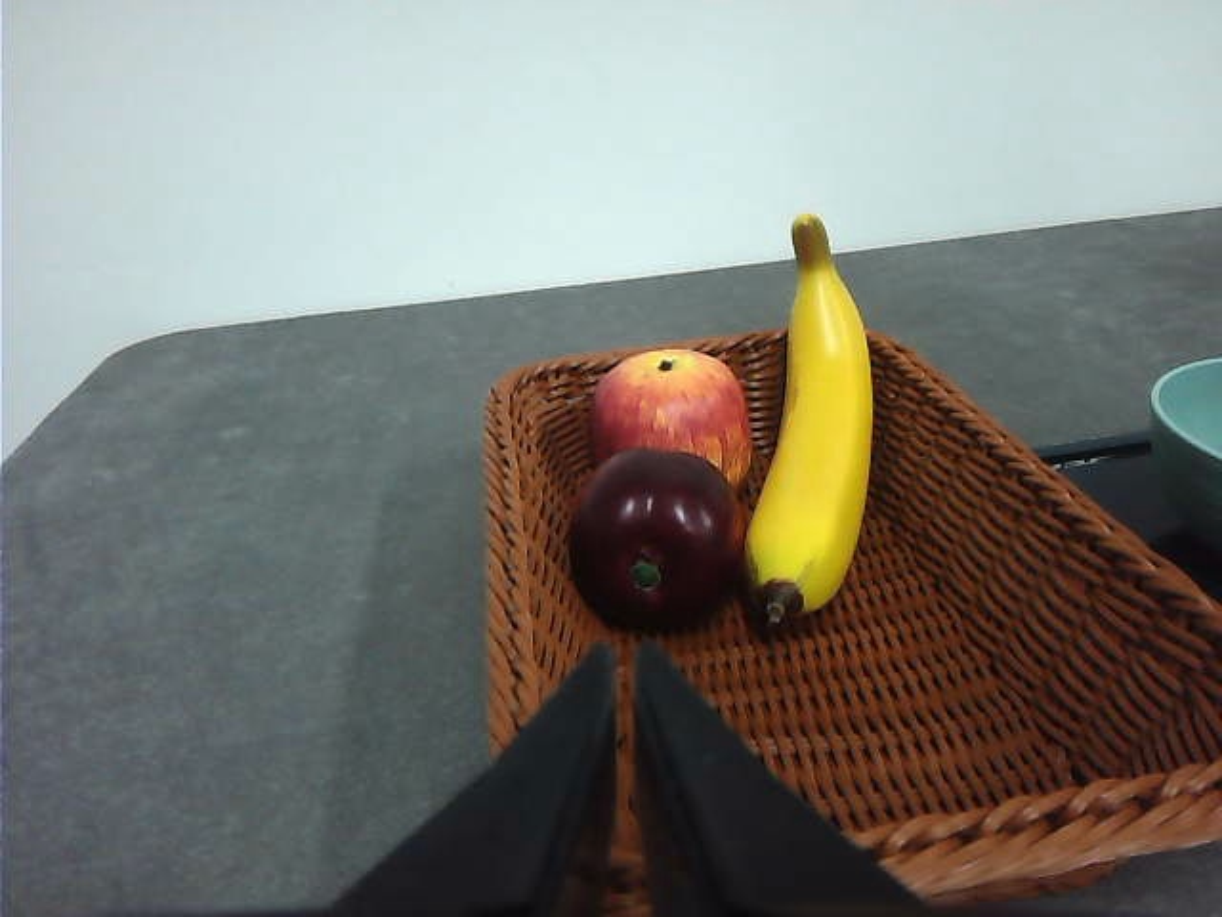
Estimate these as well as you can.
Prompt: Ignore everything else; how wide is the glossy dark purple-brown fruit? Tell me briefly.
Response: It measures about 6.0 centimeters.

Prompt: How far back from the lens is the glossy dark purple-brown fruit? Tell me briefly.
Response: Its depth is about 29.4 centimeters.

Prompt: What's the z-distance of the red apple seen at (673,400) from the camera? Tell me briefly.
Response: Looks like 35.0 centimeters.

